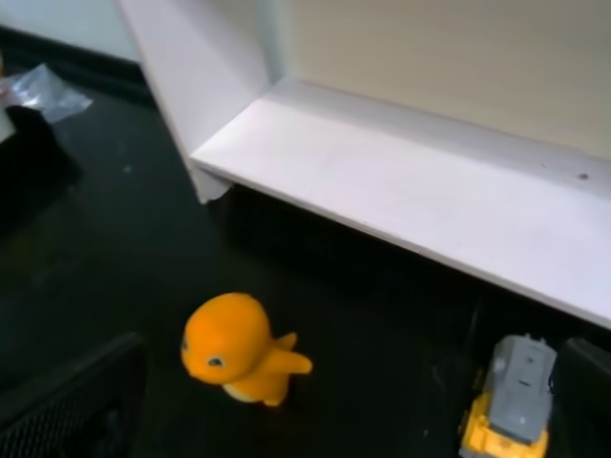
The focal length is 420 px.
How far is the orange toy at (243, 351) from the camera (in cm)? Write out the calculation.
Real size ≈ 5.7 cm
Opposite edges: (216, 383), (268, 323)
Apparent size = √((268 − 216)² + (383 − 323)²) = 79 px
Distance = focal length × real size / apparent size = 420 × 5.7 / 79 = 30.3 cm
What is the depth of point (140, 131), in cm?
72.9
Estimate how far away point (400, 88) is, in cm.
51.4
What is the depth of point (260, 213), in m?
0.568
